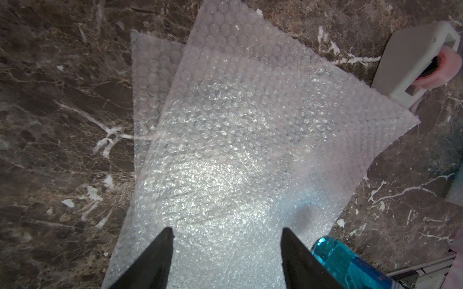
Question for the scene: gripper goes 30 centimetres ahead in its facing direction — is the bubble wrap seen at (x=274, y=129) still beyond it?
no
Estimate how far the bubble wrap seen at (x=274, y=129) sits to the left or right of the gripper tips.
6.0 centimetres right
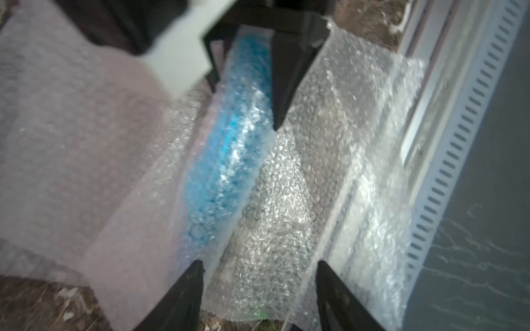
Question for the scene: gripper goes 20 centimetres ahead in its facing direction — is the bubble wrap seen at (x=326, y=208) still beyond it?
no
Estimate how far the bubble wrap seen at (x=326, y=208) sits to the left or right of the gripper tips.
7.5 centimetres right
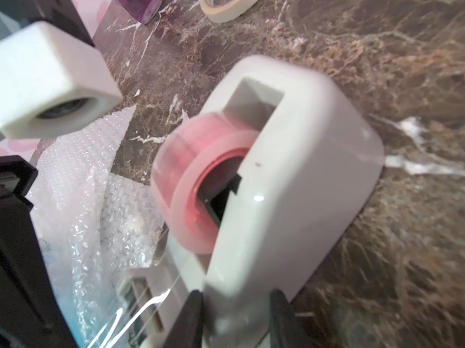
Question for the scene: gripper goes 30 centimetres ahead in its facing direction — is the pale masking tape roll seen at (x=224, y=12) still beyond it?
no
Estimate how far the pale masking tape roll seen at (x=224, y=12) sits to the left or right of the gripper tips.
1.1 centimetres left
